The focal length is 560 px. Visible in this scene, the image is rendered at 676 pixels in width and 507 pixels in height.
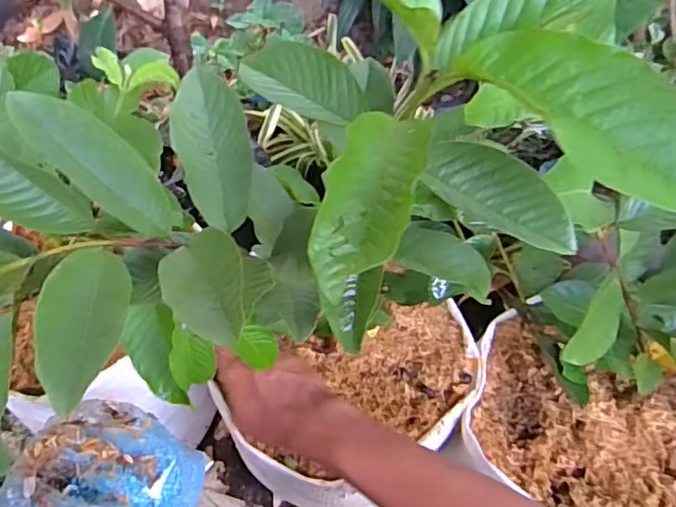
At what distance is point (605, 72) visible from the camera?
21.9cm

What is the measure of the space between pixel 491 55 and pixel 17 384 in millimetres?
530

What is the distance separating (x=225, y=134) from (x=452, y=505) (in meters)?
0.28

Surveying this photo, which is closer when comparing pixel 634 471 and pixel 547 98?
pixel 547 98

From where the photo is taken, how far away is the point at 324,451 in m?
0.41

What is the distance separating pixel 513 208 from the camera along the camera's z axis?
0.31 m

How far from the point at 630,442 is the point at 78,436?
51.3 cm

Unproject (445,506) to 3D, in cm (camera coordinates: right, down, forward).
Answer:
(7.1, 16.8, 36.6)

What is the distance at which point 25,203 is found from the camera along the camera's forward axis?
30.7 cm

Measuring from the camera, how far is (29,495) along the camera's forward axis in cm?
26.8

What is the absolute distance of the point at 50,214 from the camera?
313mm

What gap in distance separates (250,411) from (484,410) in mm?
255

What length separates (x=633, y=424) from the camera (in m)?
0.57

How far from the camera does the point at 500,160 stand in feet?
1.05

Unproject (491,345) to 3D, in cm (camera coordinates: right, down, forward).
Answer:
(16.0, 9.9, 60.7)

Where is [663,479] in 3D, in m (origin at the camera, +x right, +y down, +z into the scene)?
(0.304, 0.214, 0.542)

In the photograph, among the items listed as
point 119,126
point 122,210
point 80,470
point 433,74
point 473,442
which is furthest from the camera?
point 473,442

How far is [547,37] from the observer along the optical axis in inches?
8.95

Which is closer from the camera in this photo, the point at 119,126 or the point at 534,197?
the point at 534,197

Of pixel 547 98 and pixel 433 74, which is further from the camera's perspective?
pixel 433 74

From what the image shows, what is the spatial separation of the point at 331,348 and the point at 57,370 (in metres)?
0.38

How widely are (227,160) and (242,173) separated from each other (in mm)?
15

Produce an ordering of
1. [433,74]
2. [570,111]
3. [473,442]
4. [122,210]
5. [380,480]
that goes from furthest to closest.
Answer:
1. [473,442]
2. [380,480]
3. [122,210]
4. [433,74]
5. [570,111]
